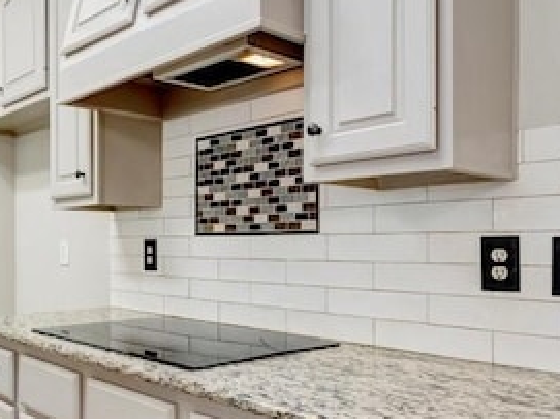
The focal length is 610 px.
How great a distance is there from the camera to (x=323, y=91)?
1442 mm

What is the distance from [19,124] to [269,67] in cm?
181

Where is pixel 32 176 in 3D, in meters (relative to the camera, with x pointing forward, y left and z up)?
(3.12, 1.33, 0.18)

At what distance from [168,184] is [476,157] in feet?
4.05

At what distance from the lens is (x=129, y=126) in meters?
2.21

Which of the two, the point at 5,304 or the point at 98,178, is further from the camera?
the point at 5,304

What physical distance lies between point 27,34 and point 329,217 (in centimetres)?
162

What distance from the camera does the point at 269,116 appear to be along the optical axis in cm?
194

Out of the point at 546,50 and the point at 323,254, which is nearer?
the point at 546,50

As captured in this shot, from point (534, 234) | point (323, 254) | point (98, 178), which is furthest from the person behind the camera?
point (98, 178)

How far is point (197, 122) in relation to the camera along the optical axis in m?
2.16

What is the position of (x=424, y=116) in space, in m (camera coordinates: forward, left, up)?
(1.29, -0.27, 0.18)

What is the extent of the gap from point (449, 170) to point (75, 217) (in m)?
1.96

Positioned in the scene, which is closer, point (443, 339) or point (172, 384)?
point (172, 384)

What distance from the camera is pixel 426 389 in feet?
3.96

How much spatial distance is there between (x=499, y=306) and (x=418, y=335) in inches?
8.2

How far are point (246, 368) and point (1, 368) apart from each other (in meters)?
1.03

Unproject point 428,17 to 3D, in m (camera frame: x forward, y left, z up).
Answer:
(1.29, -0.28, 0.37)

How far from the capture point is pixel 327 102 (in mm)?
1434

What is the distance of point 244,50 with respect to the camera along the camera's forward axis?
152 centimetres

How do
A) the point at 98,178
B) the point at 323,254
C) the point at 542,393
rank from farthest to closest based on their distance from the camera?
the point at 98,178, the point at 323,254, the point at 542,393

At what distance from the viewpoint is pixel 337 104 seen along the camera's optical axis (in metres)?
1.42

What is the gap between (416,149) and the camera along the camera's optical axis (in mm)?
1300
